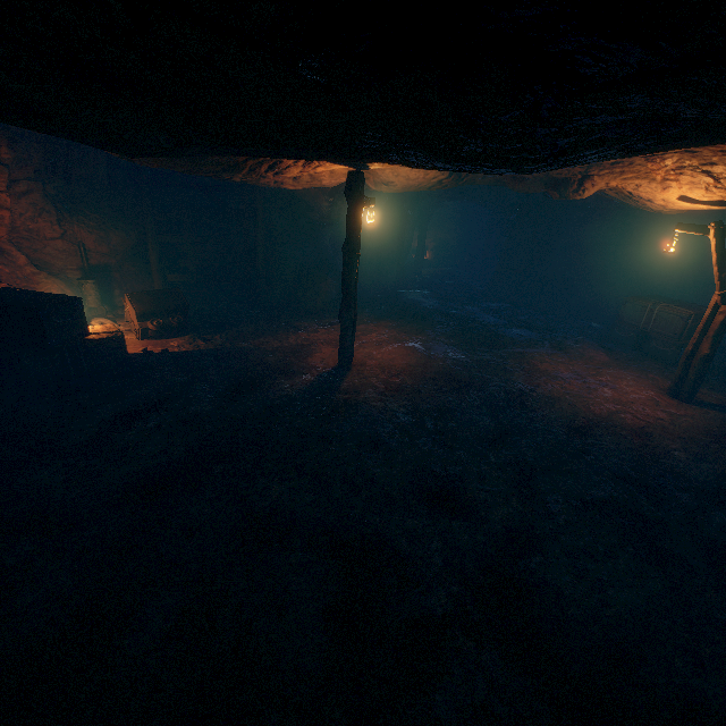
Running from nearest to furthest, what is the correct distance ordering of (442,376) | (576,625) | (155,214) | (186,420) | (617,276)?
(576,625)
(186,420)
(442,376)
(155,214)
(617,276)

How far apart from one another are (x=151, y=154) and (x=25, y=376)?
6.41 meters

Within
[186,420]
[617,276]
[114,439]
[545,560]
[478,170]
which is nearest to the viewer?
[478,170]

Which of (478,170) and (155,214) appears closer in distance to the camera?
(478,170)

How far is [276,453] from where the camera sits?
6.14 metres

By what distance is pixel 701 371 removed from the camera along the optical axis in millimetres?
9055

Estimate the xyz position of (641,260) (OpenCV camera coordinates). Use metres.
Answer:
(11.96, -4.41, 15.59)

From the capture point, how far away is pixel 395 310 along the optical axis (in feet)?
50.3

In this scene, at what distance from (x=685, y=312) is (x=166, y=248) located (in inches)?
711

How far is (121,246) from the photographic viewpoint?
12297mm

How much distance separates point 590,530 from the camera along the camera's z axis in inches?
210

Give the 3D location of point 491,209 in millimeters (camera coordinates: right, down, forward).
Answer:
(6894, -8231, 19438)

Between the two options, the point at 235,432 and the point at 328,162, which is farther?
the point at 328,162

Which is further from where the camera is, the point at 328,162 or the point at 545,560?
the point at 328,162

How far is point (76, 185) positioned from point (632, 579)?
53.0 ft

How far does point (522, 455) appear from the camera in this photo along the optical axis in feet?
22.4

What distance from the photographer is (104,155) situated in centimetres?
1063

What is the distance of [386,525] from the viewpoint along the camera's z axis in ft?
16.8

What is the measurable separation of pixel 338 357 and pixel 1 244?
9.86 m

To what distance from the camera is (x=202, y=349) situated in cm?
1016

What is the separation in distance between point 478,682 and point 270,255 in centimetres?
1437

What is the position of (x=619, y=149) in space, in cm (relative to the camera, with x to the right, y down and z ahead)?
(217, -181, 307)

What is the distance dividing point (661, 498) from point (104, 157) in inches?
622
